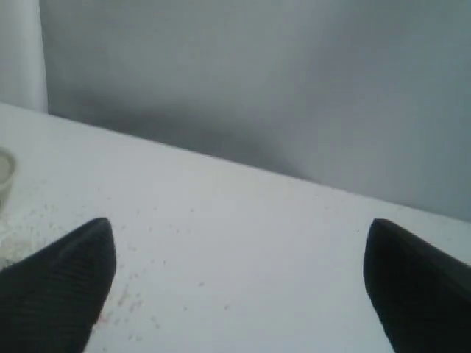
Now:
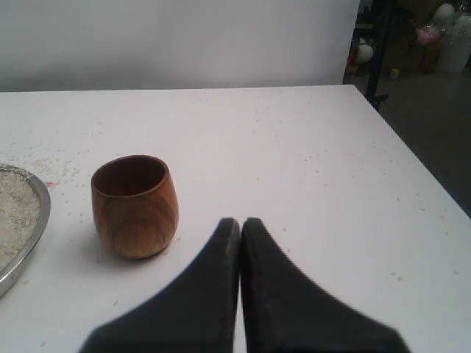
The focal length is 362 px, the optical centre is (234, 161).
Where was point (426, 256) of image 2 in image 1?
out of view
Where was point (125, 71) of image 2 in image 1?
[240, 140]
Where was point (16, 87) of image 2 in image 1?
[116, 125]
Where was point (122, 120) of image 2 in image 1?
[221, 215]
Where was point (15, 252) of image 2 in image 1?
out of view
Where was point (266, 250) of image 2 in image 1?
on the gripper
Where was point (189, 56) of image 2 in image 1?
[326, 143]
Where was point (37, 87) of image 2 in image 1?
[138, 130]
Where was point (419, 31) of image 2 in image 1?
out of view
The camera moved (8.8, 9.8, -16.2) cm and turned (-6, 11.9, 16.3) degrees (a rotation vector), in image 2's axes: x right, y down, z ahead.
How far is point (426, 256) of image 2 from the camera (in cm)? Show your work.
Match in image 1: out of view, so can't triangulate
Depth ≈ 34.7 cm
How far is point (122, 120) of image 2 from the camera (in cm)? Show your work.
Match in image 1: (221, 215)
Lens distortion: small
Without the rotation = (221, 215) rotated by (6, -11.9, -16.3) degrees = (156, 190)
Shift in y = 190 - 120 = 70 px
Pixels from centre = 190 - 161 = 29 px
Depth = (focal length · move down - pixels from centre · move ahead) / shift = (362 · 9.8 - 29 · (-16.2)) / 70 = (3547.6 - (-469.8)) / 70 = 4017.4 / 70 = 57.4 cm
